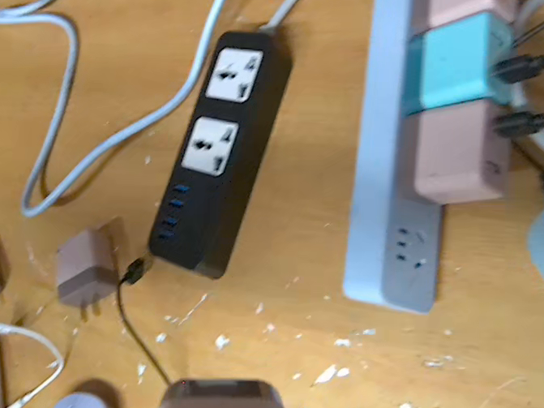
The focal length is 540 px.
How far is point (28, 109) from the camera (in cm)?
54.0
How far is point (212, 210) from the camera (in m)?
0.352
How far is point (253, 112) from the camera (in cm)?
36.1
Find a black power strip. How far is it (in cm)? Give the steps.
Position in the image: (207, 194)
Endpoints: (182, 266), (264, 32)
Size in the image = √((264 − 182)² + (266 − 32)²) = 248 px
Actual size ≈ 15.7 cm
Distance = focal length × actual size ÷ size in the image = 540 × 15.7 ÷ 248 = 34.2 cm
